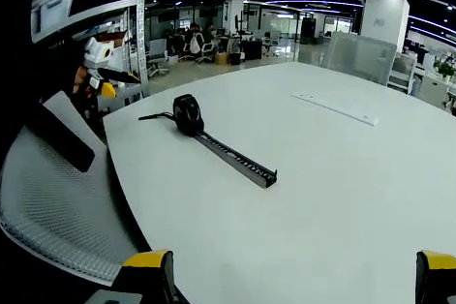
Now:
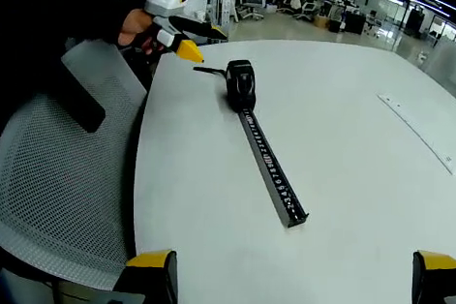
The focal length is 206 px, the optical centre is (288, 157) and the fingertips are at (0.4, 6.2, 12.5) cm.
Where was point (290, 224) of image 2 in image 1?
[267, 185]
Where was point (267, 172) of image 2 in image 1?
[235, 161]
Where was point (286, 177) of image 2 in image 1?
[250, 159]
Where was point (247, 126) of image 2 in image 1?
[204, 141]
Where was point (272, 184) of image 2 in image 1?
[242, 166]
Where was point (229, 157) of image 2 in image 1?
[201, 163]
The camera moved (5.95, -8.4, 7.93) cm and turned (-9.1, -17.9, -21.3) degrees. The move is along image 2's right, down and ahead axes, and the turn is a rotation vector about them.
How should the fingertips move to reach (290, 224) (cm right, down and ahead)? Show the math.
In image 1: (267, 185)
Lens distortion: small
Without the rotation = (267, 185) rotated by (9.1, 17.9, 21.3) degrees = (328, 155)
Parallax in y = 155 - 224 = -69 px
Pixels from centre = 155 - 157 = -2 px
Depth = (focal length * move down - pixels from centre * move ahead) / parallax = (206 * (-8.4) - (-2) * 7.93) / (-69) = (-1730.4 - (-15.86)) / (-69) = -1714.54 / (-69) = 24.8 cm
Right of the camera ≈ 0.2 cm
Down from the camera ≈ 8.3 cm
From the fingertips = (right, down, depth) - fingertips = (0.2, 8.3, 24.8) - (0.4, 6.2, 12.5) = (-0.2, 2.1, 12.3) cm
Would the fingertips close on that exact spot? no
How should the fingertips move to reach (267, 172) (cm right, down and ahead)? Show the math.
In image 1: (235, 161)
Lens distortion: small
Without the rotation = (235, 161) rotated by (9.1, 17.9, 21.3) degrees = (307, 121)
Parallax in y = 121 - 172 = -51 px
Pixels from centre = 121 - 157 = -36 px
Depth = (focal length * move down - pixels from centre * move ahead) / parallax = (206 * (-8.4) - (-36) * 7.93) / (-51) = (-1730.4 - (-285.48)) / (-51) = -1444.92 / (-51) = 28.3 cm
Right of the camera = (x - centre x) * depth / focal length = (267 - 288) * 28.3 / 206 = -2.9 cm
Down from the camera = (y - centre y) * depth / focal length = (172 - 157) * 28.3 / 206 = 2.1 cm
From the fingertips = (right, down, depth) - fingertips = (-2.9, 2.1, 28.3) - (0.4, 6.2, 12.5) = (-3.3, -4.1, 15.8) cm
Would the fingertips close on that exact spot? no
